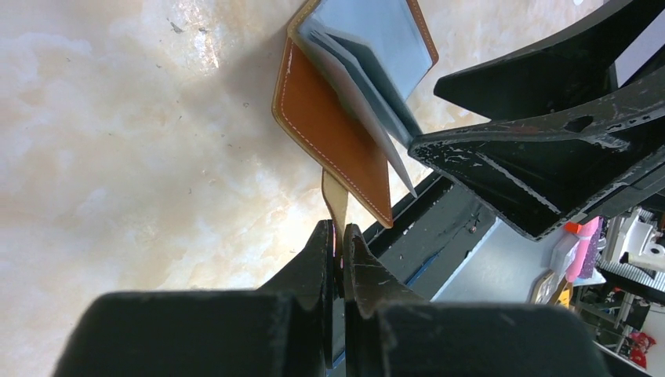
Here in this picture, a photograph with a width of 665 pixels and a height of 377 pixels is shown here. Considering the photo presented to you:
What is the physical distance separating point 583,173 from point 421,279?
22.8cm

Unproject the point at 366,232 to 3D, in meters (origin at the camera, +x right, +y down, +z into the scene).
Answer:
(0.023, 0.036, 0.280)

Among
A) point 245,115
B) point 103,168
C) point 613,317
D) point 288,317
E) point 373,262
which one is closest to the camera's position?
point 288,317

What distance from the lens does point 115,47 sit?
13.4 centimetres

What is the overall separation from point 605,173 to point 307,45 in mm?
142

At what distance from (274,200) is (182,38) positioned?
99 mm

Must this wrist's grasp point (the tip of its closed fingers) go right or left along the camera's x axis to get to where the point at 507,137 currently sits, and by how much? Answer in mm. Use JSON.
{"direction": "right", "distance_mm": 74}

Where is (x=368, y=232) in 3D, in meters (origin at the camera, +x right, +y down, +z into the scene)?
(0.025, 0.037, 0.282)

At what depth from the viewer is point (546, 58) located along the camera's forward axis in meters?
0.18

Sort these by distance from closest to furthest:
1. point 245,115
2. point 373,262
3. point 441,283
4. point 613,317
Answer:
1. point 373,262
2. point 245,115
3. point 441,283
4. point 613,317

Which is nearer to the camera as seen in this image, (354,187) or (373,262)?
(373,262)

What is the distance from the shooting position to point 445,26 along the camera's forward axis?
10.49 inches

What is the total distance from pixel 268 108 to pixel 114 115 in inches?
2.87

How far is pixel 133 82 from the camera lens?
0.463 feet

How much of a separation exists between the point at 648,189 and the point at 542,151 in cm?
4.2

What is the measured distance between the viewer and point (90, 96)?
0.13 meters

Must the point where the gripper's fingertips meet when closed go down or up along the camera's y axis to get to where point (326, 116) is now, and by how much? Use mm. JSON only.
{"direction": "up", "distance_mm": 54}

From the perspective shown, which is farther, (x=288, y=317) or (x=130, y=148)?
(x=130, y=148)

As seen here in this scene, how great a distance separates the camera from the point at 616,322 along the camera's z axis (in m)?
3.60

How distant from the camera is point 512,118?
0.708ft

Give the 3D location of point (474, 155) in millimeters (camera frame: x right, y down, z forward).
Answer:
(67, -16, 166)

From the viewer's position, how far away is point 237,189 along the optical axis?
0.617 feet

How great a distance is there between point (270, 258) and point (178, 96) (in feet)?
0.37

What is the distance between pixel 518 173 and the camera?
0.526 feet

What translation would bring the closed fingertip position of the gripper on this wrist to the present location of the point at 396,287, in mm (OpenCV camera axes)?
(14, 4, -69)

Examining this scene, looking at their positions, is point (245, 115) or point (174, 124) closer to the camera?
point (174, 124)

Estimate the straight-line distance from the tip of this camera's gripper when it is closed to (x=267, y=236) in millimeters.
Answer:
77
